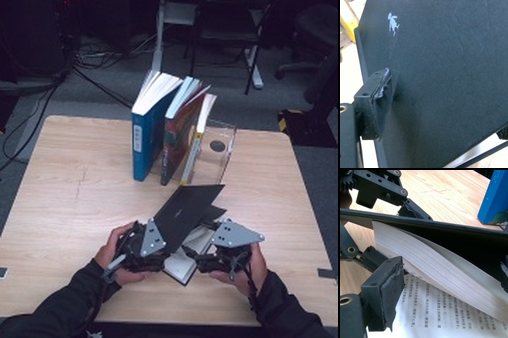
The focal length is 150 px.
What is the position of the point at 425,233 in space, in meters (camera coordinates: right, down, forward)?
(0.001, -0.015, 0.111)

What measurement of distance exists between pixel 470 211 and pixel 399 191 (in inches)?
9.28

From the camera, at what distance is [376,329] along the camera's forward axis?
0.069m

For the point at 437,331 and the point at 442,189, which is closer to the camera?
the point at 437,331

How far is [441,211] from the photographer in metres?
0.333

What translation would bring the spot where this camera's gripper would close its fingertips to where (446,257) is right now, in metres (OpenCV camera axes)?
(-0.003, -0.003, 0.009)

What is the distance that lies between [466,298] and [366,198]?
0.458 ft

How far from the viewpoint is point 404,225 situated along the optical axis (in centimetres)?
9.7

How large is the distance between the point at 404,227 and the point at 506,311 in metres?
0.107

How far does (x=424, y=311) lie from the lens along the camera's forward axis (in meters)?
0.155

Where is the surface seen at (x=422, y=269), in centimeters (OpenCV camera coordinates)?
(-0.1, 1.3, 12.5)

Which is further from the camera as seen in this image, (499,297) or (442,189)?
(442,189)

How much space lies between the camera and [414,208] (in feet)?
0.527

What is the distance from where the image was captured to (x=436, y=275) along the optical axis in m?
0.125

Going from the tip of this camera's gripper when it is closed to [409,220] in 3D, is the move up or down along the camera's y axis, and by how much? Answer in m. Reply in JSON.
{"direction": "up", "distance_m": 0.026}

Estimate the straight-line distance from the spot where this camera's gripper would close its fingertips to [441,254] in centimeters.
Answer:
1.3

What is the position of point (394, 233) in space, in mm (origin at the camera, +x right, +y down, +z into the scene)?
(-22, -15, 116)

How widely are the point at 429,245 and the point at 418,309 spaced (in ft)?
0.245

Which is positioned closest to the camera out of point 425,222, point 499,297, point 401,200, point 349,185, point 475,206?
point 425,222

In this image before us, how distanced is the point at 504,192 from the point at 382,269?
27.4cm

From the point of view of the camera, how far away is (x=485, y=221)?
30.5 centimetres

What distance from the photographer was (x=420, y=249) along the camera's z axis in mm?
120

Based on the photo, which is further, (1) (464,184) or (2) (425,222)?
(1) (464,184)

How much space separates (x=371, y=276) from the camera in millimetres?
73

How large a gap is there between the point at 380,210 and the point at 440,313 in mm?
240

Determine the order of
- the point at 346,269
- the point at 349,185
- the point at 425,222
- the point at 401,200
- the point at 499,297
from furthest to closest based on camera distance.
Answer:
the point at 346,269, the point at 401,200, the point at 349,185, the point at 499,297, the point at 425,222

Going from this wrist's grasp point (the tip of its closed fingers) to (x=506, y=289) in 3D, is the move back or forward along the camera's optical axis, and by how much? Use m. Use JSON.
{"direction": "back", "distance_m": 0.024}
